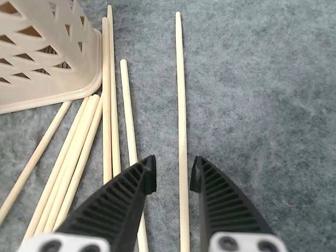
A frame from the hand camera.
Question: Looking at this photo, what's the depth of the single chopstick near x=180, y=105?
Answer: 18 centimetres

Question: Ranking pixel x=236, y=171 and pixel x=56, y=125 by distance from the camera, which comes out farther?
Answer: pixel x=56, y=125

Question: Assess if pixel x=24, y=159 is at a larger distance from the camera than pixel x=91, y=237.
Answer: yes

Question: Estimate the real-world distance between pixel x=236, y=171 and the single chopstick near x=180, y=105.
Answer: 6 centimetres

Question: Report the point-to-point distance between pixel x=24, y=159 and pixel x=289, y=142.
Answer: 20 centimetres

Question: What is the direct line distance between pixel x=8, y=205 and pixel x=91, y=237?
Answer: 14 centimetres

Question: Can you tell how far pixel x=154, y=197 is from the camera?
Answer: 16 centimetres

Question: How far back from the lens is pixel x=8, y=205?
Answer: 17 centimetres

